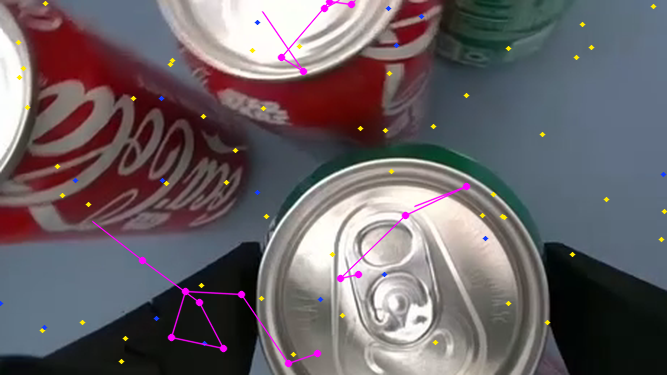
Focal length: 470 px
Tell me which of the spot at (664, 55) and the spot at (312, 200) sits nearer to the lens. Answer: spot at (312, 200)
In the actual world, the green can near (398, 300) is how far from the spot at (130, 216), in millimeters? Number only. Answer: 87
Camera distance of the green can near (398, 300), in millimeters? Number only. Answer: 91
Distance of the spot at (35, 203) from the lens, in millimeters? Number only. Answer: 107
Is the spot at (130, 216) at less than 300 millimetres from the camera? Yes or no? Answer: Yes
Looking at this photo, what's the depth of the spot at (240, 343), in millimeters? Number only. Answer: 88
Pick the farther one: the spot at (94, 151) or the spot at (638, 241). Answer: spot at (638, 241)
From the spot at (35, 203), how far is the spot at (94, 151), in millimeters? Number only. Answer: 17
